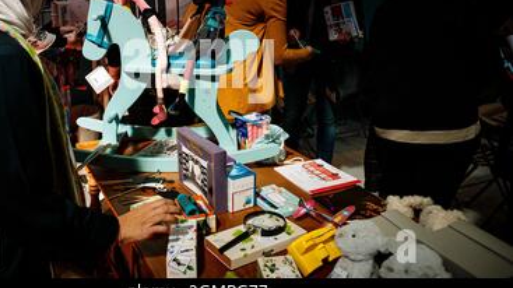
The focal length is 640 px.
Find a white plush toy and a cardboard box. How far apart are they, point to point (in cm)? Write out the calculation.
White plush toy: at (417, 266), depth ≈ 142.1 cm
Cardboard box: at (250, 245), depth ≈ 170.1 cm
Difference across the image ≈ 34.6 cm
Depth difference = 170.1 - 142.1 = 28.0 cm
Distance = √(difference across the image² + depth difference²) = √(34.6² + 28.0²) = 44.5 cm
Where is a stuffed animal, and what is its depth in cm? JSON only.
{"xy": [427, 211], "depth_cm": 168.9}
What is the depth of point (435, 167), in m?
2.309
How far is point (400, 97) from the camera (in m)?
2.291
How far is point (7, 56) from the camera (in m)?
1.409
